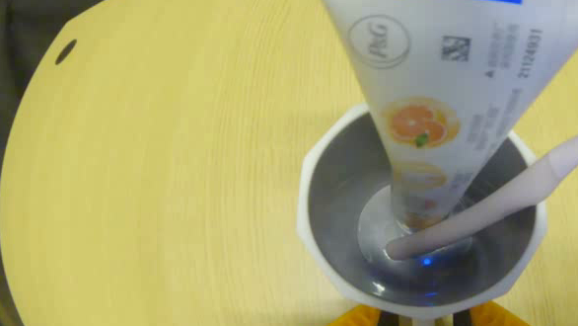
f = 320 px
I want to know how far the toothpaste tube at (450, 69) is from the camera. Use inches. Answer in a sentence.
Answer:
From the viewpoint of this photo, the toothpaste tube at (450, 69) is 1.8 inches away.
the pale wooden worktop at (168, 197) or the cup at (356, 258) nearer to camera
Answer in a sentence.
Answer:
Out of the pale wooden worktop at (168, 197) and the cup at (356, 258), closest to the camera is the cup.
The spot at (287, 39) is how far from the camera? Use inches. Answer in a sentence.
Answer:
The spot at (287, 39) lies at roughly 11.6 inches from the camera.
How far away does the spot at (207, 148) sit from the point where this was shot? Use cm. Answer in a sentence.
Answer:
The z-distance from the camera to the spot at (207, 148) is 27.2 centimeters.
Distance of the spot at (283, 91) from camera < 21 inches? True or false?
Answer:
true
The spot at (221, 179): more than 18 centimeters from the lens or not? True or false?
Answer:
true
